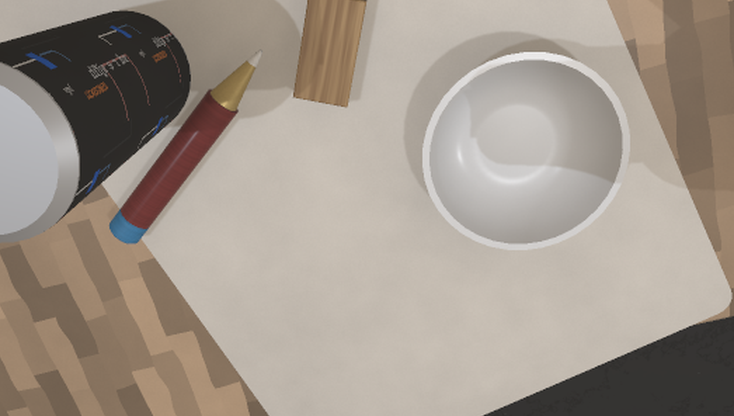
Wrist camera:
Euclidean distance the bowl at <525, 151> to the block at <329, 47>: 9.9 cm
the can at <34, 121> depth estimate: 18.7 cm
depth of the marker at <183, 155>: 31.3 cm
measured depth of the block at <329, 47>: 29.8 cm
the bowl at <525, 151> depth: 32.2 cm
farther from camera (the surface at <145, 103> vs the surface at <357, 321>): the surface at <357, 321>
